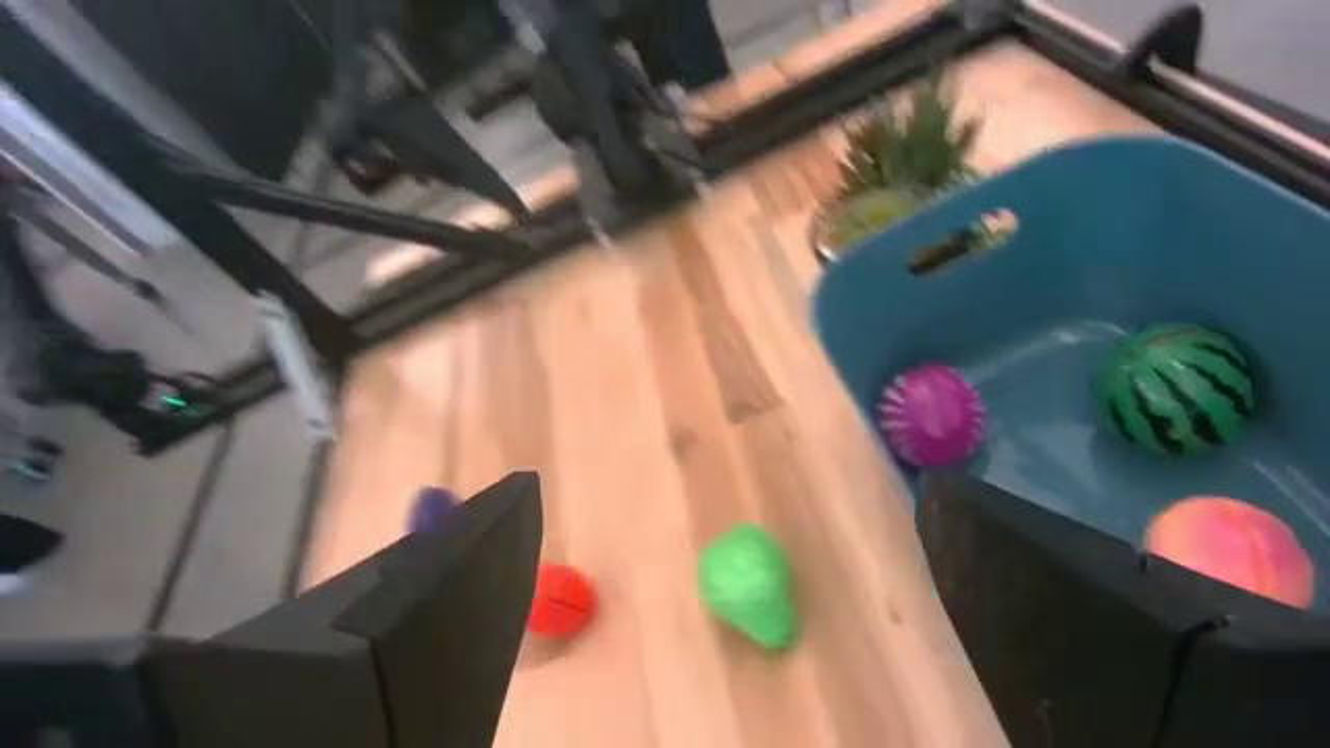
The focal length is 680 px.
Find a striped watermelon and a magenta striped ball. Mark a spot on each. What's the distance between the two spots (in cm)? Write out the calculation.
Striped watermelon: pixel (1175, 385), depth: about 30.4 cm
Magenta striped ball: pixel (929, 408), depth: about 35.2 cm
Gap in the image plane: about 9.4 cm
Depth gap = 35.2 - 30.4 = 4.8 cm
Distance = sqrt(gap in the image plane^2 + depth gap^2) = sqrt(9.4^2 + 4.8^2) = 10.6 cm
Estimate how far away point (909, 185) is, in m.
0.41
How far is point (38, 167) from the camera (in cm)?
325.5
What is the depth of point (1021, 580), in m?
0.08
